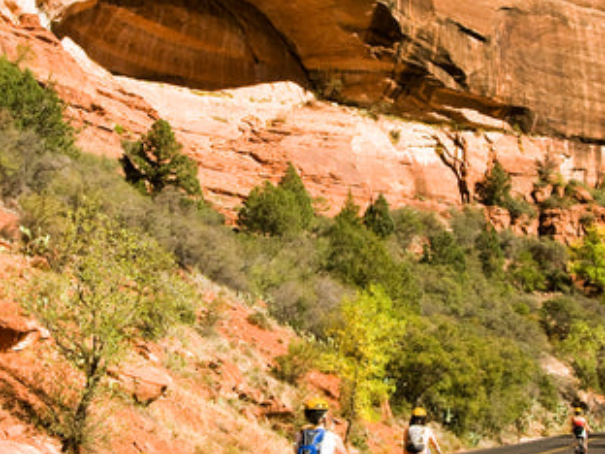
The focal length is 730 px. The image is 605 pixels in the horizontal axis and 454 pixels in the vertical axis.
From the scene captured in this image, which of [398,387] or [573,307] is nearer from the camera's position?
[398,387]

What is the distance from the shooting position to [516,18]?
6027 cm

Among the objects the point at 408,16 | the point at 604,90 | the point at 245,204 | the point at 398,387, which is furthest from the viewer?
the point at 604,90

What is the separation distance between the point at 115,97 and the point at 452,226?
92.2 ft

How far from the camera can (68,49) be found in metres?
46.4

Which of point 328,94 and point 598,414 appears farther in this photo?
point 328,94

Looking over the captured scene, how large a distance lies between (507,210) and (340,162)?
54.4 feet

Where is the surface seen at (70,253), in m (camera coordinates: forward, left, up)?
(15.17, 4.86, -0.56)

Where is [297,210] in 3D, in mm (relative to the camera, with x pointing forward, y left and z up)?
(43550, 294, 960)

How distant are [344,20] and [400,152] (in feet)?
38.0

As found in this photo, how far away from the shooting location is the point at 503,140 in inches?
2495

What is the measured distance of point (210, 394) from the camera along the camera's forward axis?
735 inches

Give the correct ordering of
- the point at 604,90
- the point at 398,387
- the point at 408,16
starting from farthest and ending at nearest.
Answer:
the point at 604,90 > the point at 408,16 > the point at 398,387

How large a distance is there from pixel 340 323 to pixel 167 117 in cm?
2943

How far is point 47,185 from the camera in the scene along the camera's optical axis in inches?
1004

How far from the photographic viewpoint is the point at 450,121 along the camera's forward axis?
62.4m

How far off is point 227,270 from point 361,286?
342 inches

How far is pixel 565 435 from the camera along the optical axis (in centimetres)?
3686

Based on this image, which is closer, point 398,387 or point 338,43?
point 398,387

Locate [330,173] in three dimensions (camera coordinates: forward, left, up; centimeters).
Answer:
(5499, -212, 399)

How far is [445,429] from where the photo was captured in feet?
93.0

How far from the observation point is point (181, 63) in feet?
177

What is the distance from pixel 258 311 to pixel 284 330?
1.32m
